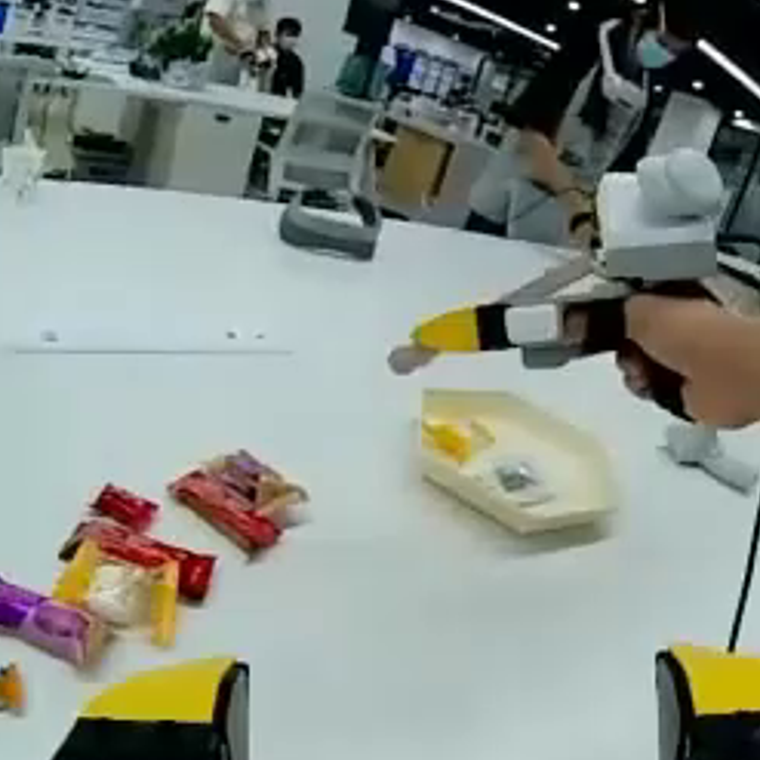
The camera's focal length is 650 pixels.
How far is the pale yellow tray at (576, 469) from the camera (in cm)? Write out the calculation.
Actual span ≈ 20.2 cm
Edge pixels: (422, 412), (609, 513)
Apparent span = √((609 − 422)² + (513 − 412)²) = 213 px
Distance = focal length × actual span / apparent span = 650 × 20.2 / 213 = 61.6 cm
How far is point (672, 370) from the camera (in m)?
0.354
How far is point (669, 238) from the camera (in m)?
0.340
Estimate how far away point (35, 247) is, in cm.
70.0
